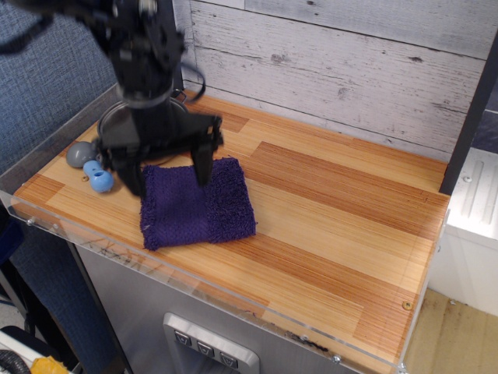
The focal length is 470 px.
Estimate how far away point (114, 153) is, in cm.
37.7
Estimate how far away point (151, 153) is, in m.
0.387
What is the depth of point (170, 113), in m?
0.351
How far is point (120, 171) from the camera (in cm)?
38.2
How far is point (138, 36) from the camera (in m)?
0.316
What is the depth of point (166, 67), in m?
0.314
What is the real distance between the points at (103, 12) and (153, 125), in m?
0.116
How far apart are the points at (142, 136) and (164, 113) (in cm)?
2.8
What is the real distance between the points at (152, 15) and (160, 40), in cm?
1.9
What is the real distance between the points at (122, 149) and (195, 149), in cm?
5.8
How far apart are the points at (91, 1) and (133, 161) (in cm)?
15.9
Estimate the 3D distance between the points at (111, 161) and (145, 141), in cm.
3.9
